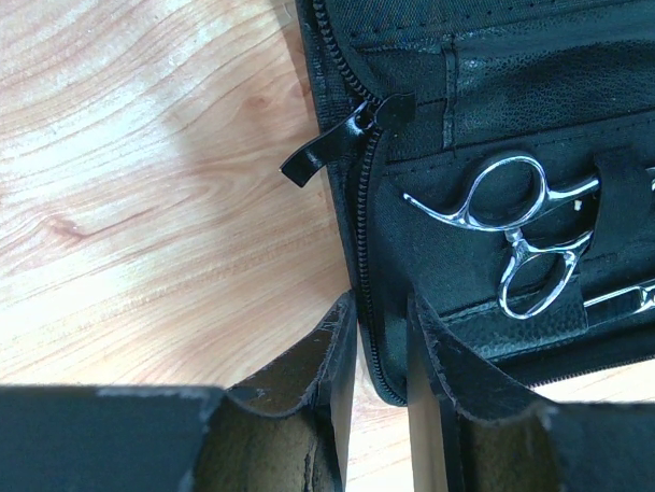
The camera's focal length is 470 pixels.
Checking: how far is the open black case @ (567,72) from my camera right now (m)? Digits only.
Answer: 0.120
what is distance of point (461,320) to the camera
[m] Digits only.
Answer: 0.152
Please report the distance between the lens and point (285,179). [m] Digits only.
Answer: 0.131
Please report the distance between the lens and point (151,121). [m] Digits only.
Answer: 0.121
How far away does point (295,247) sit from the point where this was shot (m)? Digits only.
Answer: 0.140
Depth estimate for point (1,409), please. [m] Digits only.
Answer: 0.037
